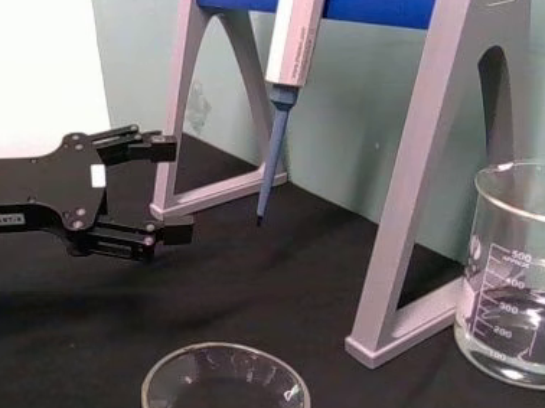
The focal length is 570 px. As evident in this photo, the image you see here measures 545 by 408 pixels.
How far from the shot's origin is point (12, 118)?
3.329ft

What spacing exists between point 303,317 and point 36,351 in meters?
0.196

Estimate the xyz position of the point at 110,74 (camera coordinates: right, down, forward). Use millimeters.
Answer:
(-299, -240, 1036)

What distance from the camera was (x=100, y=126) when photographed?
1.112 meters

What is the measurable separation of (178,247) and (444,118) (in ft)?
0.901

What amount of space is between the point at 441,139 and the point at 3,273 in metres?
0.374

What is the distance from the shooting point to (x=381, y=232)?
362 millimetres

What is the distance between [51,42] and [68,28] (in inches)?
1.61

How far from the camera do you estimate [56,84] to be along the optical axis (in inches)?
40.78

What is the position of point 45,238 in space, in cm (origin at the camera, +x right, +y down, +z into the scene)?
(-22.4, 3.4, 53.6)

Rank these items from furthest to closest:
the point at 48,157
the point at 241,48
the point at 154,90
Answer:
the point at 154,90 → the point at 241,48 → the point at 48,157

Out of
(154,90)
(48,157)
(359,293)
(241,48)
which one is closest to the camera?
(48,157)

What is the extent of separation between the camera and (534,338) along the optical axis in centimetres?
34.5

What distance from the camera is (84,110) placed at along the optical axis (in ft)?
3.548

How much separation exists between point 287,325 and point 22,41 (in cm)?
81.3

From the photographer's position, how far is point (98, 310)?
42.8cm

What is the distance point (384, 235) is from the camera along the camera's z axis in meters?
0.360

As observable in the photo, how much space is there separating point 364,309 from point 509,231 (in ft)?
0.325

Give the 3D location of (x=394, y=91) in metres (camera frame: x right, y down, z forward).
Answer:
(0.103, -0.096, 0.514)

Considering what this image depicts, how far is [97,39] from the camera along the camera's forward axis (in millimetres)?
1040

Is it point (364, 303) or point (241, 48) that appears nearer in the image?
point (364, 303)

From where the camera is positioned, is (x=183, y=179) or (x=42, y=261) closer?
(x=42, y=261)

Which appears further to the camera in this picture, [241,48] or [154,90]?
[154,90]
